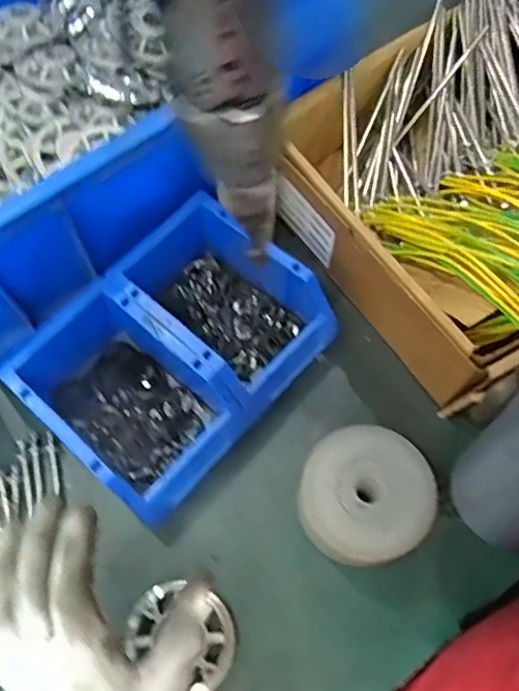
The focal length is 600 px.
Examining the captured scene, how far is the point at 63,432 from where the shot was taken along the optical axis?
40.8cm

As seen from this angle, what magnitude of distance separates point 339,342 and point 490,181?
6.89 inches

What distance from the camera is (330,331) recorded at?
47.0 centimetres

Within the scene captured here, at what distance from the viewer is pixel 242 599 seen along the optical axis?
428 millimetres

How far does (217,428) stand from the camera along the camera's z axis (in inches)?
17.24

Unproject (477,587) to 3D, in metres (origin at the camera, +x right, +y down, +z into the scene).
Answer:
(0.154, 0.171, 0.425)

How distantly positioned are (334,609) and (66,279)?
12.93 inches

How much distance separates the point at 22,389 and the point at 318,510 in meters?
0.221

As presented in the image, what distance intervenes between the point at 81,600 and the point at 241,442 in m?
0.206

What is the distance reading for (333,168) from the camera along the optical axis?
548 millimetres

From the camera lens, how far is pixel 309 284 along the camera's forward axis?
457 mm

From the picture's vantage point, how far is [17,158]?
20.03 inches

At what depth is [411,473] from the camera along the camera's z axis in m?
0.401

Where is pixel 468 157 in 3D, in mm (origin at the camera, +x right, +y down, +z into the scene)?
(175, -157, 507)

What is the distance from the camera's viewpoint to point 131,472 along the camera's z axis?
0.455 metres

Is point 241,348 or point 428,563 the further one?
point 241,348

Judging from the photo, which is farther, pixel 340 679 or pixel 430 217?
pixel 430 217

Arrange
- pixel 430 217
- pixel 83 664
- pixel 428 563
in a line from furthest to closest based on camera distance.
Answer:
pixel 430 217
pixel 428 563
pixel 83 664

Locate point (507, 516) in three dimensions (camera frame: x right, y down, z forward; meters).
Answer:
(0.155, 0.107, 0.377)

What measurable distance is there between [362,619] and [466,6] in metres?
0.507

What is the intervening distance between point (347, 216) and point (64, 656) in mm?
333

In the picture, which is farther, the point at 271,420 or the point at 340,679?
the point at 271,420

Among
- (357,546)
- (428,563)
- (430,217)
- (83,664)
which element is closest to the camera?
(83,664)
